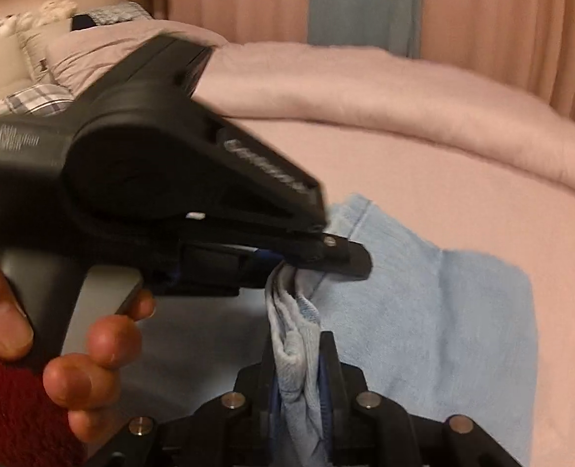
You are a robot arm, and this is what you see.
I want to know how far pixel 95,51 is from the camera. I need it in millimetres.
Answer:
It's roughly 686 millimetres from the lens.
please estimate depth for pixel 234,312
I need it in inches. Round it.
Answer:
The depth is 8 inches.
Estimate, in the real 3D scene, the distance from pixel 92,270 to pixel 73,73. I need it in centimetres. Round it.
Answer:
Somewhere around 95 centimetres.
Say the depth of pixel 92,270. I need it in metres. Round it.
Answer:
Maybe 0.09 metres.
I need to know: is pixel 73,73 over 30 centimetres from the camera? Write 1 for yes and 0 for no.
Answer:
1
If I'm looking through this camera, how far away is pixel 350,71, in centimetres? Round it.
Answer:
Estimated at 65 centimetres.
